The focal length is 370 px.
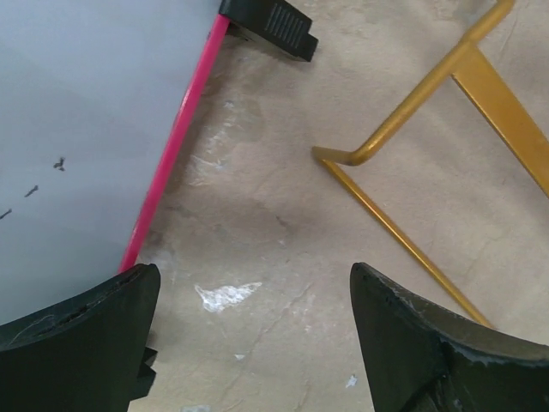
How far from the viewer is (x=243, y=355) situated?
18.6cm

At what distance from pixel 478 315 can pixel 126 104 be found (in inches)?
7.82

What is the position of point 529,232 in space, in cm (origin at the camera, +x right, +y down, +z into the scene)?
(13.3, 1.4, 19.1)

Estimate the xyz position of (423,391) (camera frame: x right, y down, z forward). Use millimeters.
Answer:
(32, 40, 78)

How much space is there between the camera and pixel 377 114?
0.166 m

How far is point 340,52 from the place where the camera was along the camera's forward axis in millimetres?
158

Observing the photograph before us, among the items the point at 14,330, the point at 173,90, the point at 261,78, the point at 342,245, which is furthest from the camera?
the point at 342,245

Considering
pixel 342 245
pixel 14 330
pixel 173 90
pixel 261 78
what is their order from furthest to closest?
pixel 342 245 → pixel 261 78 → pixel 173 90 → pixel 14 330

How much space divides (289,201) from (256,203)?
0.015 meters

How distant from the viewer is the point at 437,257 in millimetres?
187

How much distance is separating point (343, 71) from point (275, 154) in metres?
0.046

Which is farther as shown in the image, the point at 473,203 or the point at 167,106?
the point at 473,203

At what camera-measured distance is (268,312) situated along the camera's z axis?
182mm

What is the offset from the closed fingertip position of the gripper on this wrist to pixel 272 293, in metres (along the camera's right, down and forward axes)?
(0.008, 0.017, 0.032)

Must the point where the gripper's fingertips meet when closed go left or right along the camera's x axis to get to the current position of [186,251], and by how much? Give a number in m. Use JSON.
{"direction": "left", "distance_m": 0.031}

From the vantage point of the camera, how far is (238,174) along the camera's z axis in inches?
6.46

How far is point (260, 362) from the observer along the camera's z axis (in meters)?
0.188

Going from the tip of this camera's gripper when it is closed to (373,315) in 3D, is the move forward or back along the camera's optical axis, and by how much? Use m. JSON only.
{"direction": "back", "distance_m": 0.033}

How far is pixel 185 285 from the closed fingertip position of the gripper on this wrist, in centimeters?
4.3

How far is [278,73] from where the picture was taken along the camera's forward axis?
156mm

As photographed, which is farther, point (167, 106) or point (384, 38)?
point (384, 38)

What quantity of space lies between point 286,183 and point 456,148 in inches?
3.28

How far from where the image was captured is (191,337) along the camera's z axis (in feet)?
0.589

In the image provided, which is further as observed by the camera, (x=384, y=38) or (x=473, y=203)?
(x=473, y=203)

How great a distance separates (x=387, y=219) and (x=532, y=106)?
0.287 ft

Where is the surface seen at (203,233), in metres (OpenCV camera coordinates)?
(-0.032, 0.012, 0.168)

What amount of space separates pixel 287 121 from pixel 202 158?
0.132ft
